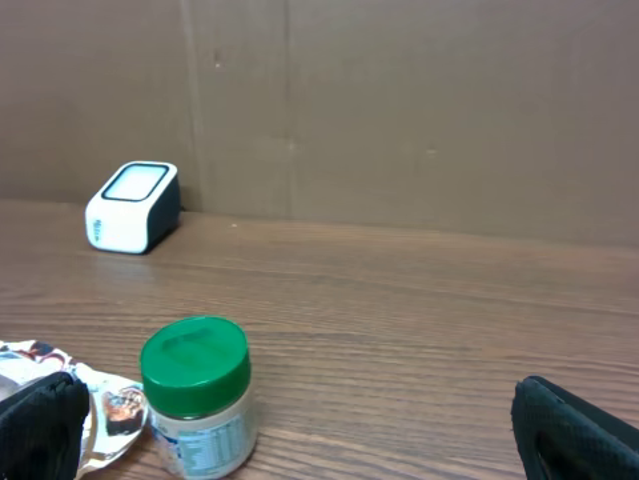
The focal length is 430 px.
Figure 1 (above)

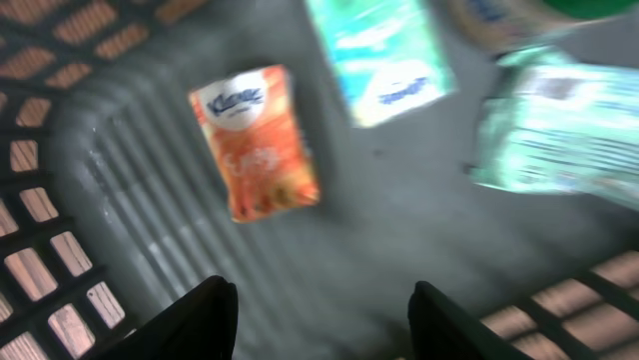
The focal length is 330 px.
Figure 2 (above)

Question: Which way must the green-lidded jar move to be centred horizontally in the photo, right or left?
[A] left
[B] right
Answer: [A] left

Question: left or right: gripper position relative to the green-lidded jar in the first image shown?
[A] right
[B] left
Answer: [A] right

